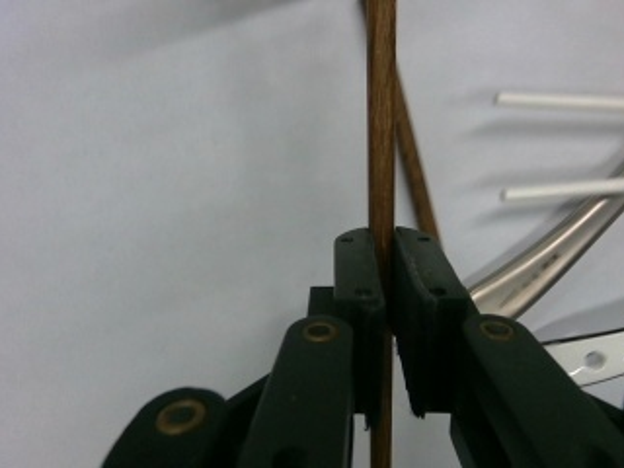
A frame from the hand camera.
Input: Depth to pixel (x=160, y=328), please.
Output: 14.3 cm.
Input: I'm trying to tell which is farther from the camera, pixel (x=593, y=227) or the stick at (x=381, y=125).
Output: Pixel (x=593, y=227).
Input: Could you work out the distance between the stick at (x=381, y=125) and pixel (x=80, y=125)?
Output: 11.2 cm.
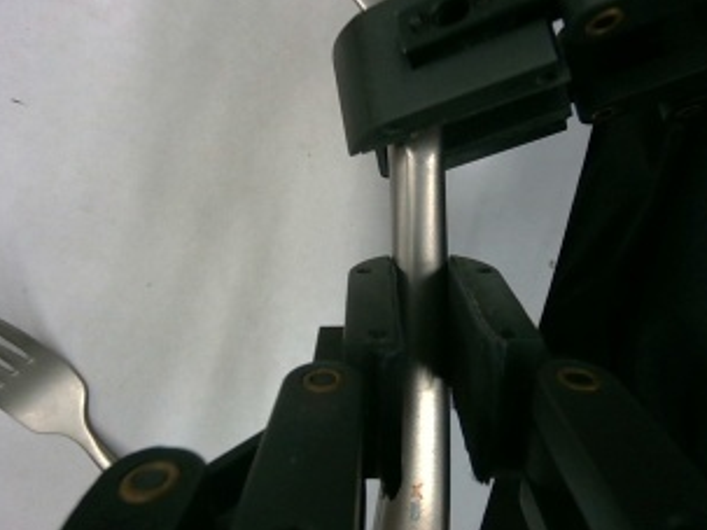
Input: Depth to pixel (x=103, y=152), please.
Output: 17.3 cm.
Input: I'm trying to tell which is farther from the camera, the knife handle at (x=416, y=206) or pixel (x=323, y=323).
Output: Pixel (x=323, y=323).
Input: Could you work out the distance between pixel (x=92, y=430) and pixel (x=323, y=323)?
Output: 8.5 cm.
